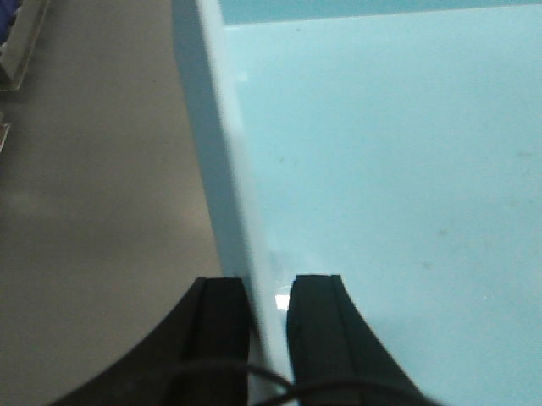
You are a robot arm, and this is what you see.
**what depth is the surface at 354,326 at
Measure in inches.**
Approx. 3.4 in.

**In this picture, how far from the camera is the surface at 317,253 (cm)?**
Approx. 16.3 cm.

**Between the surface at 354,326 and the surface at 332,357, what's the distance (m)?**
Approx. 0.011 m.

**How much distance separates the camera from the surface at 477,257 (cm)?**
Approx. 18.2 cm.

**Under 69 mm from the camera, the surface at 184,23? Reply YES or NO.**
NO.

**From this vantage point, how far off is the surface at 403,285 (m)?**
Approx. 0.166 m.

